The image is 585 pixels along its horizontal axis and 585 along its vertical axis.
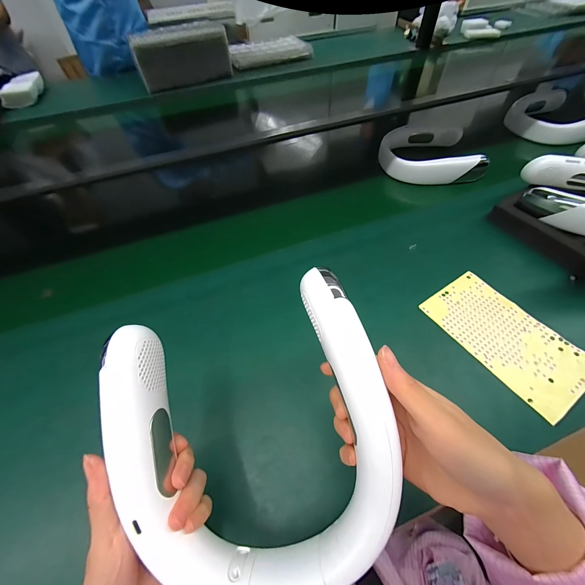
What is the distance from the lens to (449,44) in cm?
112.4

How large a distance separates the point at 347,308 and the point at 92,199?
5.088 ft

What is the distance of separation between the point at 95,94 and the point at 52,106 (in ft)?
0.737

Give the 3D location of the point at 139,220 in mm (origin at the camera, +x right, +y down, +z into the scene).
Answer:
(-853, -400, 1473)

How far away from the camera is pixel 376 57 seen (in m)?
1.128

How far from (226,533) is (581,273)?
57.1 centimetres

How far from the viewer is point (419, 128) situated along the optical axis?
25.03 inches

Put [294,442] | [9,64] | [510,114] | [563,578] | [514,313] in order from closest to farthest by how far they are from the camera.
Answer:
[563,578], [294,442], [514,313], [510,114], [9,64]

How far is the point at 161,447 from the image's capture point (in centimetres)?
20.1

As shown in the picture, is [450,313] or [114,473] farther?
[450,313]

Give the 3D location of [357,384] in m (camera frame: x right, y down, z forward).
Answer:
(0.042, 0.061, 0.174)

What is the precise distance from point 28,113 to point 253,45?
0.947m

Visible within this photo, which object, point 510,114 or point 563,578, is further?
point 510,114

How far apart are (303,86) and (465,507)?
1.755 m

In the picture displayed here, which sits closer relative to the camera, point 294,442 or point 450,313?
point 294,442

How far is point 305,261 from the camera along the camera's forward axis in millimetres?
422

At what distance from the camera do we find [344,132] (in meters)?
1.614

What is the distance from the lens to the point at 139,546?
6.58 inches

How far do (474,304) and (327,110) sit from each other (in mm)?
1565

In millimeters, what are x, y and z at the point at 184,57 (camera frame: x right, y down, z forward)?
(-375, -813, 918)

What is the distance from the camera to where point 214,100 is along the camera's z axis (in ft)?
3.632

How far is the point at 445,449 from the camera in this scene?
153mm

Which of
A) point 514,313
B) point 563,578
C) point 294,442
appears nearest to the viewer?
point 563,578
